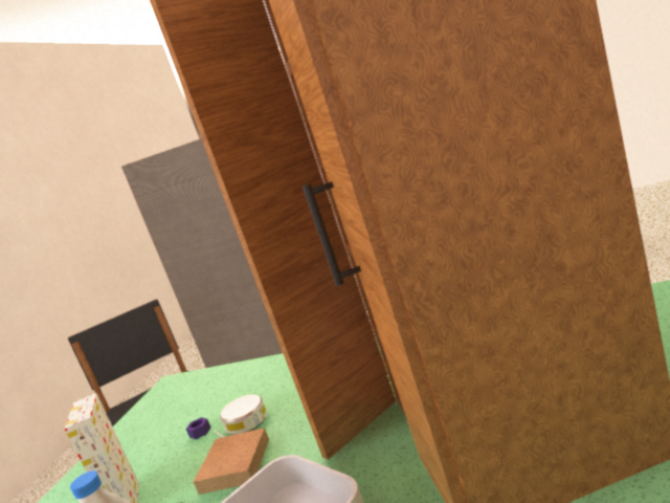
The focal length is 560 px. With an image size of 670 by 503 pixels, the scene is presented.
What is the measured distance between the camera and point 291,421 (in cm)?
100.9

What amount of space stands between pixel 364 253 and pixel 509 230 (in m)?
0.153

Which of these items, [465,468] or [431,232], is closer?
[431,232]

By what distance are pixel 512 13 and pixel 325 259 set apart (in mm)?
452

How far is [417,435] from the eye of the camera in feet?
2.395

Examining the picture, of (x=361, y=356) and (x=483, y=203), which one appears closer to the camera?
(x=483, y=203)

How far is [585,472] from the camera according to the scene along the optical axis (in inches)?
24.95

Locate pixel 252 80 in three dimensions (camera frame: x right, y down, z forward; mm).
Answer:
(-115, -240, 783)

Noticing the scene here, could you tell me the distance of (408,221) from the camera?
1.774 ft

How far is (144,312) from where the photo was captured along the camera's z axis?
8.627 ft

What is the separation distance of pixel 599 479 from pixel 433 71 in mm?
491

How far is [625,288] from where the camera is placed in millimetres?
596

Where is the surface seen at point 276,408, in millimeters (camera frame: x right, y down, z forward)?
(-112, 301, 1075)

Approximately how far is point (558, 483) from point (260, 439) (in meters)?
0.489

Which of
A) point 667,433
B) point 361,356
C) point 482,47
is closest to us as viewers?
point 482,47

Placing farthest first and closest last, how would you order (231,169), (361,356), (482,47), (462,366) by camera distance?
1. (361,356)
2. (231,169)
3. (462,366)
4. (482,47)

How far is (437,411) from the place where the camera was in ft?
1.960

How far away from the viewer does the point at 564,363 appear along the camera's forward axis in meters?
0.601

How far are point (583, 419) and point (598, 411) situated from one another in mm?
19

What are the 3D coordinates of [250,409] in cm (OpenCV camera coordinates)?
(-15.5, 29.0, 102.8)

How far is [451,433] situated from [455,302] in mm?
145

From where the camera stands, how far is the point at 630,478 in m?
0.643

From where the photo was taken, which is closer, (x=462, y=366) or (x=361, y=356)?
(x=462, y=366)
